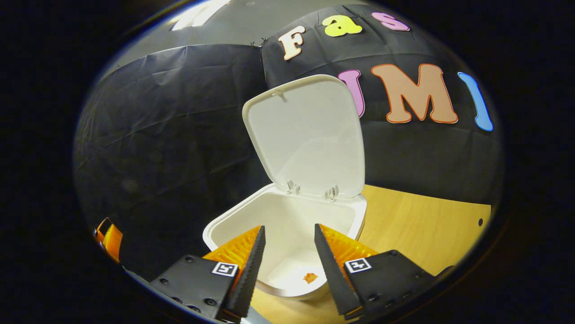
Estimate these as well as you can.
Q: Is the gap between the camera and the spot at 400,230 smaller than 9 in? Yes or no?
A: No
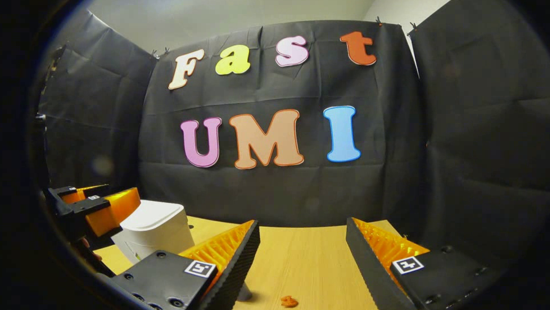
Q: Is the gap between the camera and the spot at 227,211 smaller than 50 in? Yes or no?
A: Yes
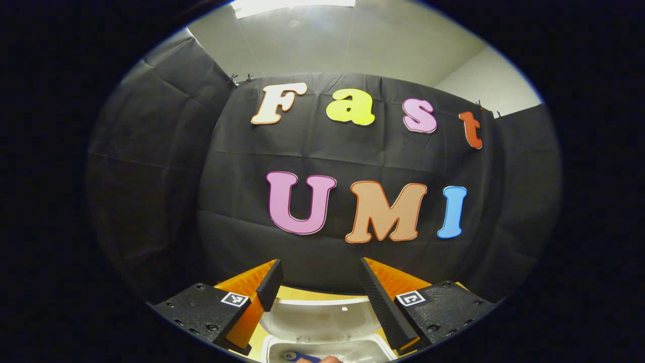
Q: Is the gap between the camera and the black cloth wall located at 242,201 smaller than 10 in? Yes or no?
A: No
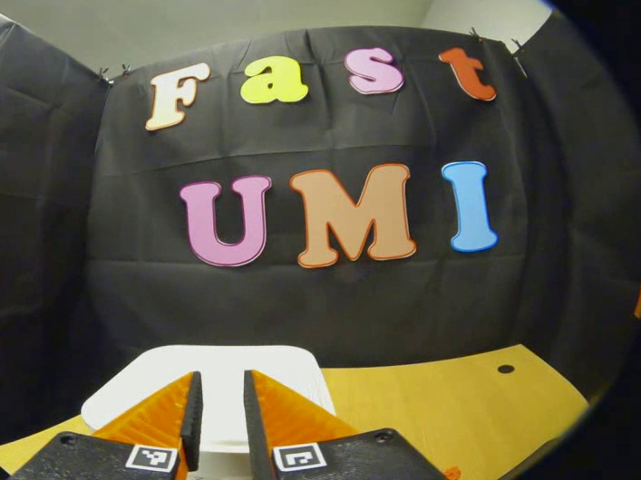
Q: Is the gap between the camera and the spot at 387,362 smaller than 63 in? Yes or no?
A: Yes
